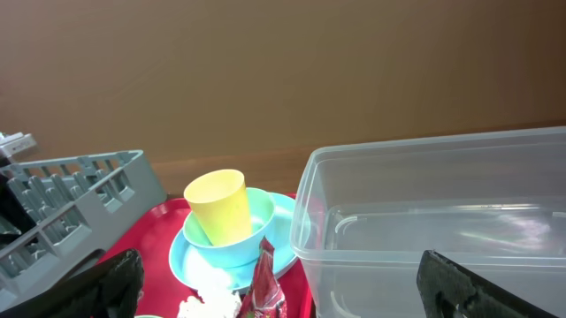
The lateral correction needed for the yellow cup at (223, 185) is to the left.
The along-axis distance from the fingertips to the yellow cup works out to 242 mm.
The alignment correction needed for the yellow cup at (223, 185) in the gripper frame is 73 mm to the left and 110 mm down.
